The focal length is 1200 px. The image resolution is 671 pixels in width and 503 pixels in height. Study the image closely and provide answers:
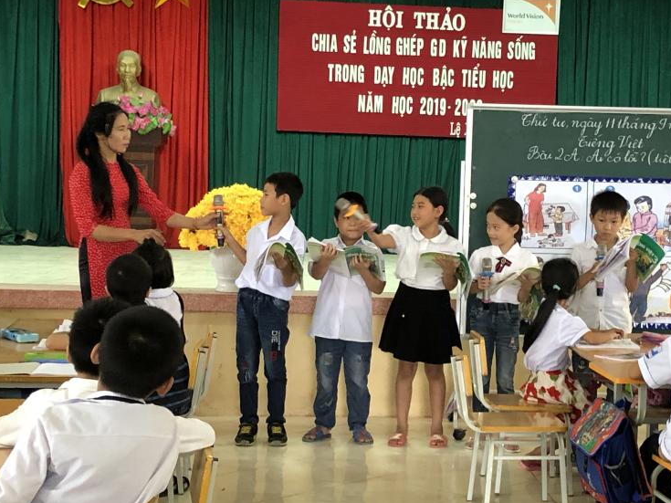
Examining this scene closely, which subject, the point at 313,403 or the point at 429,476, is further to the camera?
the point at 313,403

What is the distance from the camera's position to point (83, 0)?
37.7 ft

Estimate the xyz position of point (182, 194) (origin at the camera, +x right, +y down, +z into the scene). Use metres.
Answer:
(-1.49, -0.55, 11.73)

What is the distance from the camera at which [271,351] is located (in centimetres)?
562

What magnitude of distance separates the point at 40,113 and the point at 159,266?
7.45 metres

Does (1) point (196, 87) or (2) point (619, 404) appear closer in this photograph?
(2) point (619, 404)

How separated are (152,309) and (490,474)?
2.21 m

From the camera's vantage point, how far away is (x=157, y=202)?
524 cm

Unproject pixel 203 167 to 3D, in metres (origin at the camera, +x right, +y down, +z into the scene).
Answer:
(-1.29, -0.82, 11.76)

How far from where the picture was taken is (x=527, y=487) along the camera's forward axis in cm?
502

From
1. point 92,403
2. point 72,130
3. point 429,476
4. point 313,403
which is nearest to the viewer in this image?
point 92,403

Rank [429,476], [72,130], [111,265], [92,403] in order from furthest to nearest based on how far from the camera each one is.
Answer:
[72,130] → [429,476] → [111,265] → [92,403]

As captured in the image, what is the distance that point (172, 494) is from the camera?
4637 millimetres

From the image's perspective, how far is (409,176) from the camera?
38.9ft

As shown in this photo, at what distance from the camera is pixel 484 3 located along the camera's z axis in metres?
11.7

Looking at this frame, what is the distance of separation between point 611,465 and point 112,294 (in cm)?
181

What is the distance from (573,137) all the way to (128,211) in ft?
7.30

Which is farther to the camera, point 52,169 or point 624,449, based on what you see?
point 52,169

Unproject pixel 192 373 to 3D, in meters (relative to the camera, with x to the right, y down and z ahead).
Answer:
(-0.55, 0.47, 4.60)

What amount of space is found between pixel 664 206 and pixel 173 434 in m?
3.96

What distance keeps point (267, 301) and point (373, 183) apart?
6383mm

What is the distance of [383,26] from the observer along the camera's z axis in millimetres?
11618

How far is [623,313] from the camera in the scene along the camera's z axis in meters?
5.44
